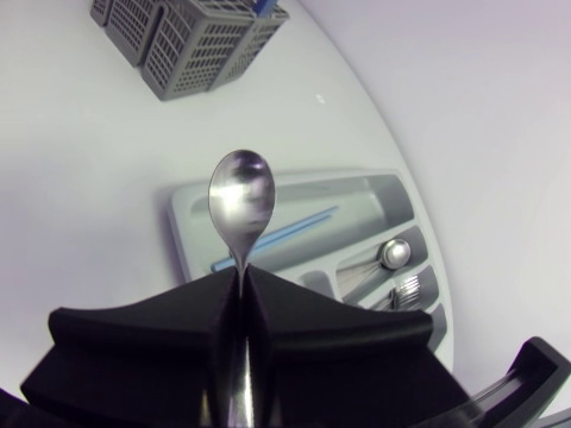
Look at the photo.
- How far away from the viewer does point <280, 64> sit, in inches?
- Approx. 17.1 inches
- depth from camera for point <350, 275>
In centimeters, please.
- Approx. 32.2 centimeters
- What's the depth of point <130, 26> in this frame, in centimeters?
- Approx. 20.3 centimeters
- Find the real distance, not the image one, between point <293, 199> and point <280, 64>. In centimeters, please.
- Approx. 28.7 centimeters
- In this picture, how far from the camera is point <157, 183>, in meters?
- Approx. 0.216 meters
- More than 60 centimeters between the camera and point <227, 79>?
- No
